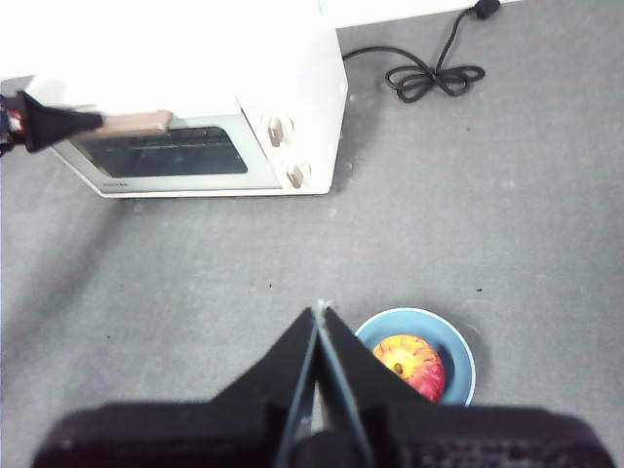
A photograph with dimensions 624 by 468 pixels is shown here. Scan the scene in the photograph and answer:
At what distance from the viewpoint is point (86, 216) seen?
0.69 metres

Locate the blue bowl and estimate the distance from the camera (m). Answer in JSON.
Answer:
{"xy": [458, 344], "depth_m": 0.422}

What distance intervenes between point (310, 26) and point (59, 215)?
50.5 cm

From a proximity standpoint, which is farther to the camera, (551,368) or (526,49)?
(526,49)

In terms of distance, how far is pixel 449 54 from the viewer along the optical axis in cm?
70.8

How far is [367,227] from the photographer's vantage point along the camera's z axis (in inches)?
22.37

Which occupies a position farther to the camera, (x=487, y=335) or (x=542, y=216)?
(x=542, y=216)

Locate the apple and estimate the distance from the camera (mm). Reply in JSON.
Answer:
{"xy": [412, 363], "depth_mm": 402}

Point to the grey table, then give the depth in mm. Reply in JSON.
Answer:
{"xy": [194, 284], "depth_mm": 582}

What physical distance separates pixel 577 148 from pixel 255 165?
1.334 feet

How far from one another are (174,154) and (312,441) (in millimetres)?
518

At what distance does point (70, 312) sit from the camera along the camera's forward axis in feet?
1.97

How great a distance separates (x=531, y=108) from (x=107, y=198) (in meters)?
0.65

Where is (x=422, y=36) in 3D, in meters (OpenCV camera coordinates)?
(0.174, -0.332, 0.746)

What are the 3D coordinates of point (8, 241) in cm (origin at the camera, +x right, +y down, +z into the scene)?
(-50.0, 1.4, 70.7)

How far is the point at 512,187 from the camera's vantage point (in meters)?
0.55

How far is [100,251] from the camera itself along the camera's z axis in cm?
64.9

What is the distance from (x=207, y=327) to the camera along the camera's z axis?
0.54 metres

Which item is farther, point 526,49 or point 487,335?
point 526,49

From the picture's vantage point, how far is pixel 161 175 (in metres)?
0.60
